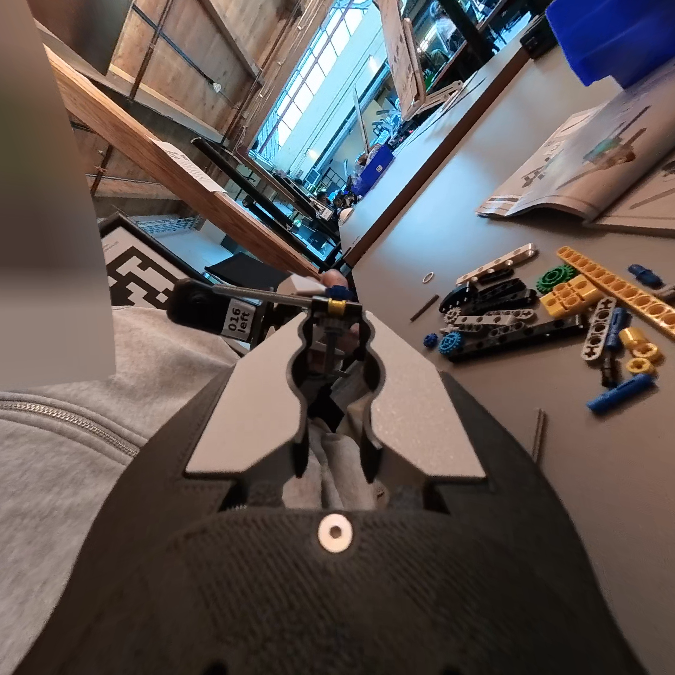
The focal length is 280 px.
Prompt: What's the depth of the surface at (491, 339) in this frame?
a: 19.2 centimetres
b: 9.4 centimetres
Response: a

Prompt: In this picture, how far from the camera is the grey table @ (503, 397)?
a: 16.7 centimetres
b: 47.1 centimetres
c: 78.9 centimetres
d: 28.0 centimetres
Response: a

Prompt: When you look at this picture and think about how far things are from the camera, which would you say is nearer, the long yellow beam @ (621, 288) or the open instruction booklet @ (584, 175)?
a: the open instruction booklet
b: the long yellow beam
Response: b

